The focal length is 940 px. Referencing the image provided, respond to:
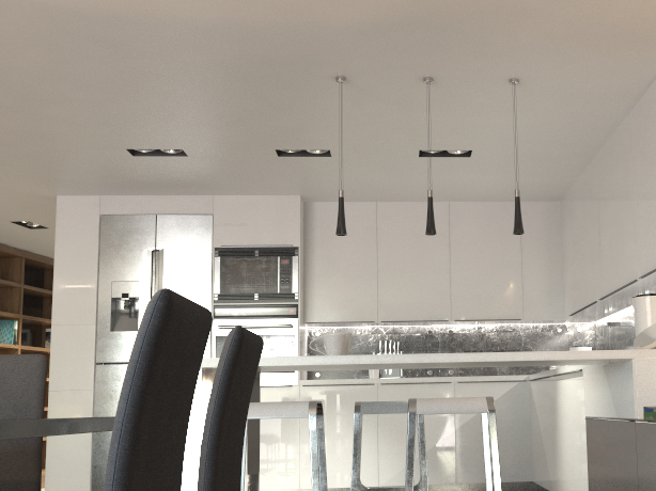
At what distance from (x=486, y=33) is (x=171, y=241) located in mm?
4091

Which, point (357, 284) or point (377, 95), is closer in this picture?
point (377, 95)

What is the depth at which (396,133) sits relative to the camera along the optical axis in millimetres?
6055

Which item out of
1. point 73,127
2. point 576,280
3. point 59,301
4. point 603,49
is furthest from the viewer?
point 59,301

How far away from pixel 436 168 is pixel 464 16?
2.72 m

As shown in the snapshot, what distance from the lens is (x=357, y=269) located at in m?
7.96

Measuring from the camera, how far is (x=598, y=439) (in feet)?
15.8

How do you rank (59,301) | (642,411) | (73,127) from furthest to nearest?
(59,301) → (73,127) → (642,411)

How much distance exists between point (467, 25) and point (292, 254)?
375 centimetres

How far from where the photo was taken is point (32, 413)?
312 cm

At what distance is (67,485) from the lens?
758cm

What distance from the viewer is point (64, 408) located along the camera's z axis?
7.69m

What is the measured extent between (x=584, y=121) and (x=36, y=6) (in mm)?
3114

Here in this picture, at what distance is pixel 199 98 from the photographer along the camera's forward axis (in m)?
5.48

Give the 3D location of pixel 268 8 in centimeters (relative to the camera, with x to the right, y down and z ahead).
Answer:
(-25, -103, 422)

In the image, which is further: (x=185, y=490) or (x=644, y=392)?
(x=185, y=490)

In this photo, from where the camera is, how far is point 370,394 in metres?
7.52

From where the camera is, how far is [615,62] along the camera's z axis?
4.69 meters

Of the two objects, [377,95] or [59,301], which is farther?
[59,301]

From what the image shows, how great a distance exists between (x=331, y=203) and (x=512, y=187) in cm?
157

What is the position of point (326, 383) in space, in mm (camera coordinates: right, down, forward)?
(-8, 1100, 7565)

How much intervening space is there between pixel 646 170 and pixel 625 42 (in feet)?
3.12

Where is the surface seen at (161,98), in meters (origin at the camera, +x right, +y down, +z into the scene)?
(-0.90, -0.81, 5.50)
